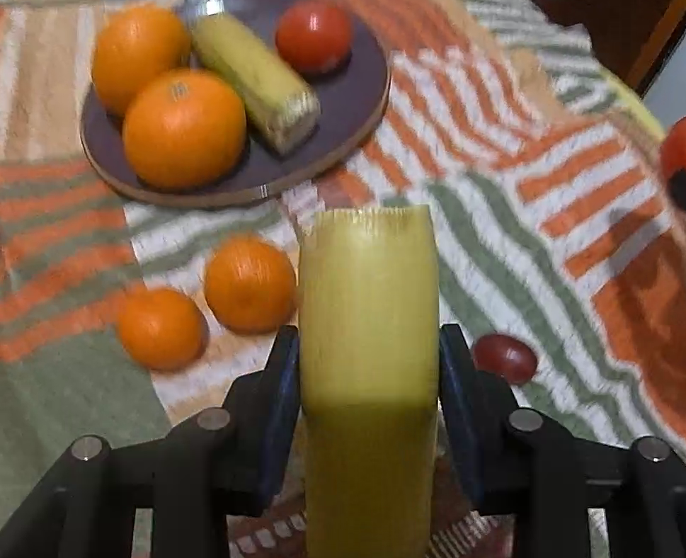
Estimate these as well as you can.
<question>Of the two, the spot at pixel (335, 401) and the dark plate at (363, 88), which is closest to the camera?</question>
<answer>the spot at pixel (335, 401)</answer>
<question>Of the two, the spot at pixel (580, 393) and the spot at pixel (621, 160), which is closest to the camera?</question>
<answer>the spot at pixel (580, 393)</answer>
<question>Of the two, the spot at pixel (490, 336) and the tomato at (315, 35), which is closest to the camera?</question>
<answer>the spot at pixel (490, 336)</answer>
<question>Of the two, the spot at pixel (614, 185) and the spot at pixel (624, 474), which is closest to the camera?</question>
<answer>the spot at pixel (624, 474)</answer>
